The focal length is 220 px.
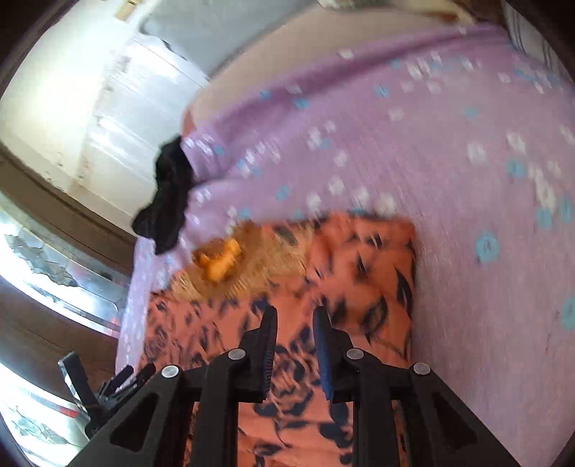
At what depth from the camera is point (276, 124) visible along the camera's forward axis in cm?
37.2

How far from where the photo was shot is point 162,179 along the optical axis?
0.592 meters

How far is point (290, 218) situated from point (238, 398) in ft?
0.681

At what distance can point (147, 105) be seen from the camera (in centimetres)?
124.1

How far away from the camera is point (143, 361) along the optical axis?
0.286 meters

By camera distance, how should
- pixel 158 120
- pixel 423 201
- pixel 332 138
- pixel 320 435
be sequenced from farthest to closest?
pixel 158 120
pixel 332 138
pixel 423 201
pixel 320 435

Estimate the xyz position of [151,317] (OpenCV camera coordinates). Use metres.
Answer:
(-0.263, 0.122, 0.340)

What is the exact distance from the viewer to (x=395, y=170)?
185mm

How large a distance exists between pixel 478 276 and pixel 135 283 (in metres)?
0.841

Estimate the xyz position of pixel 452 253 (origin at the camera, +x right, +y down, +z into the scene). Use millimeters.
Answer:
(112, 0, 124)

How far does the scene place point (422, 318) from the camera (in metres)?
0.121

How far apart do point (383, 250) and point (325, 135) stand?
0.740ft

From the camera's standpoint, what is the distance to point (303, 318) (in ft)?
0.517

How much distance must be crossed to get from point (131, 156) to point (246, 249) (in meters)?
1.523

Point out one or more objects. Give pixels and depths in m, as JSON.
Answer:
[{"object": "black garment", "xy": [169, 194], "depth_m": 0.498}]

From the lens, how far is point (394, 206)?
170mm

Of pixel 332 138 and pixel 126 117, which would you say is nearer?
pixel 332 138

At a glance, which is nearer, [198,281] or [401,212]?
[401,212]
